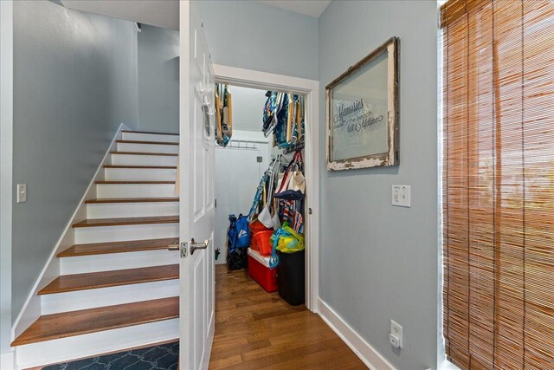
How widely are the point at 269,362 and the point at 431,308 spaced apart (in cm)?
105

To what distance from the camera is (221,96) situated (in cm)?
225

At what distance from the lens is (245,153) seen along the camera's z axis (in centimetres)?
371

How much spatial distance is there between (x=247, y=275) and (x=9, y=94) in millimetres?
2631

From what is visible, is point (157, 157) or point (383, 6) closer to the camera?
point (383, 6)

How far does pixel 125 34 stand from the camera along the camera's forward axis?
3.72 metres

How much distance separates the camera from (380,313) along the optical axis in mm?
1459

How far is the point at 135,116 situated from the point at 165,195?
87.1 inches

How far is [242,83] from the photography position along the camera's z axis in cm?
196

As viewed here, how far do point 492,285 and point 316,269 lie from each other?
142 centimetres

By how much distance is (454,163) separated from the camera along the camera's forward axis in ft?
3.40

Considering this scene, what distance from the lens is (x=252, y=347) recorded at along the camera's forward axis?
1.70 metres

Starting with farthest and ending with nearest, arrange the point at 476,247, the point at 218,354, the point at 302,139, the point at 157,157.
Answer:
1. the point at 157,157
2. the point at 302,139
3. the point at 218,354
4. the point at 476,247

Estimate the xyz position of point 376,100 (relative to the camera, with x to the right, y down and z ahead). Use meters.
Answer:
(0.61, -0.51, 1.47)

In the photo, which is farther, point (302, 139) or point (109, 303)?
point (302, 139)

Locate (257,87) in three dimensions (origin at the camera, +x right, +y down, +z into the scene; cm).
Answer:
(-16, -82, 203)

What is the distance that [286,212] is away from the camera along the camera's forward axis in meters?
2.69

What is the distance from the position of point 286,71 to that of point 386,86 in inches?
37.8

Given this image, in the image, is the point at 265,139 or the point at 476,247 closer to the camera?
the point at 476,247

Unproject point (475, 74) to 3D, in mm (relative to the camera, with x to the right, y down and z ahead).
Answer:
(785, -438, 951)

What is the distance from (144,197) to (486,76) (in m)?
2.94

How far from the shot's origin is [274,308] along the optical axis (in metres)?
2.24

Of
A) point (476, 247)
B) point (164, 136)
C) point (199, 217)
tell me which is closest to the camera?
point (476, 247)
